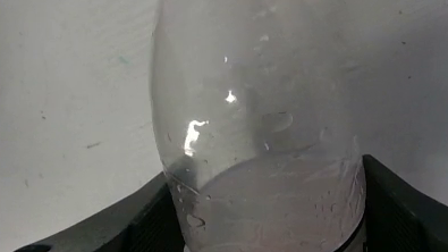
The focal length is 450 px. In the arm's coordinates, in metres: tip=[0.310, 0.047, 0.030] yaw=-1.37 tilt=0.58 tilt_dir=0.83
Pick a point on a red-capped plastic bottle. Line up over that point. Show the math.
Red-capped plastic bottle: pixel (252, 107)
Going straight down, the gripper lands at: (278, 155)
Offset right in the picture: about 0.010 m (measured parallel to the ground, though from here the point appears left of the landing spot)
Offset up in the picture: about 0.037 m
Picture right, in the arm's axes = (cos(yaw), sin(yaw)) = (cos(-1.37), sin(-1.37)) = (0.199, -0.980)
Picture up, in the arm's axes = (-sin(yaw), cos(yaw)) = (0.980, 0.199)
Move = offset right * picture right + offset up * picture up = 0.010 * (0.199, -0.980) + 0.037 * (0.980, 0.199) = (0.038, -0.002) m
Goal = tip + move = (0.310, 0.047) + (0.038, -0.002) = (0.348, 0.045) m
Length of the move = sqrt(0.038^2 + (-0.002)^2) = 0.038 m
Lined up already (within 0.02 m)? 0.038 >= 0.02, so no
